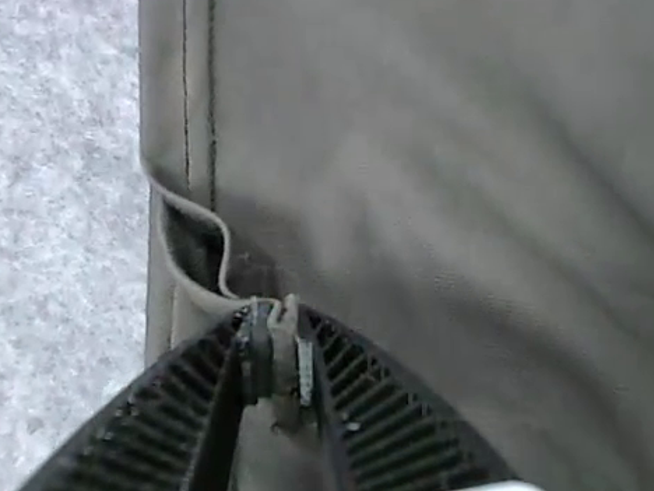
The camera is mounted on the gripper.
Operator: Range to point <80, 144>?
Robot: 16.8cm.
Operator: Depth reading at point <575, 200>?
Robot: 15.3cm.
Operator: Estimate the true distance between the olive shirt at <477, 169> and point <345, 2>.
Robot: 5.4cm.
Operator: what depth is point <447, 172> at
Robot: 15.5cm.
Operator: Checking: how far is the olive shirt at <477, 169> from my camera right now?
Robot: 15.4cm.
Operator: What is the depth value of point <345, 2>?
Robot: 15.9cm.
